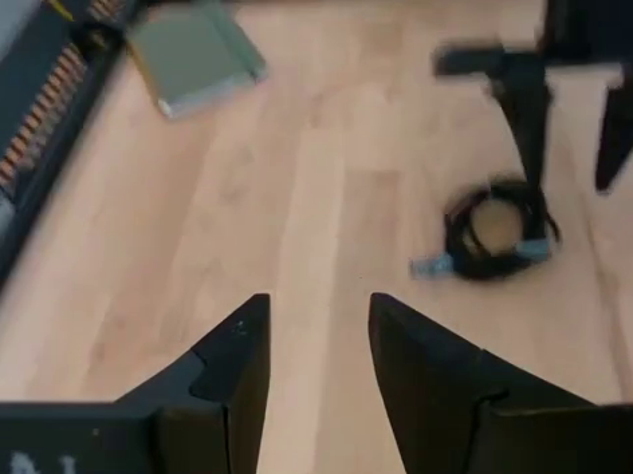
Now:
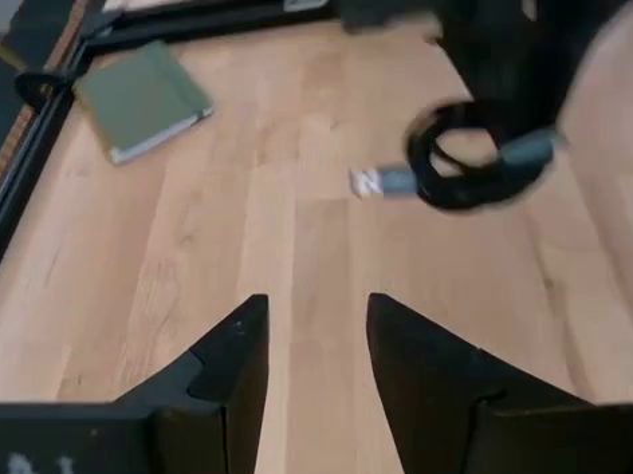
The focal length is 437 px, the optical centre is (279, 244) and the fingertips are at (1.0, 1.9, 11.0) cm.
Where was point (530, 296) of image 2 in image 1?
[581, 287]
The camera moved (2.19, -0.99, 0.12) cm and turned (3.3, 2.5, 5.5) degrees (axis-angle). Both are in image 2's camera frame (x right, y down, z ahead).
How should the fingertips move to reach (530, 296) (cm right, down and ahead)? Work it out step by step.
In image 1: (581, 287)
Lens distortion: small
Corrected for the turn = (581, 287) rotated by (-3.3, -2.5, -5.5) degrees = (559, 283)
Parallax in x = 559 - 530 = 29 px
Pixels from centre = 559 - 279 = 280 px
Depth = (focal length * move right - pixels from centre * move ahead) / parallax = (437 * 2.19 - 280 * 0.12) / 29 = (957.03 - 33.6) / 29 = 923.43 / 29 = 31.8 cm
Right of the camera = (x - centre x) * depth / focal length = (530 - 279) * 31.8 / 437 = 18.3 cm
Down from the camera = (y - centre y) * depth / focal length = (296 - 244) * 31.8 / 437 = 3.8 cm
From the fingertips = (right, down, depth) - fingertips = (18.3, 3.8, 31.8) - (1.0, 1.9, 11.0) = (17.3, 1.9, 20.8) cm
Would the fingertips close on that exact spot? no
